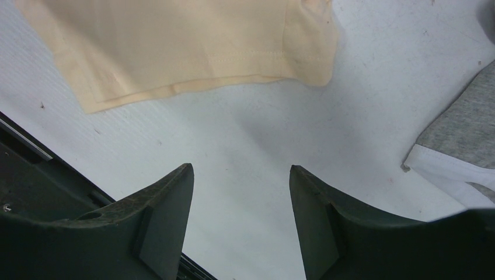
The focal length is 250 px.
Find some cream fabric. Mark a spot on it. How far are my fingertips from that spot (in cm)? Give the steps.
Where the fingertips would meet: at (240, 170), depth ≈ 14.9 cm
Cream fabric: at (150, 49), depth ≈ 18.6 cm
Forward = object depth − fingertip depth = 18.6 − 14.9 = 3.7 cm
Right of the fingertips ≈ -6.7 cm
Down from the fingertips ≈ -8.5 cm
Distance = √(forward² + right² + down²) = √(3.7² + (-6.7)² + (-8.5)²) = 11.4 cm
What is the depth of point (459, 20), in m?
0.16
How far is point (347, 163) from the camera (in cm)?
21.3
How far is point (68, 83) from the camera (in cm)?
20.6
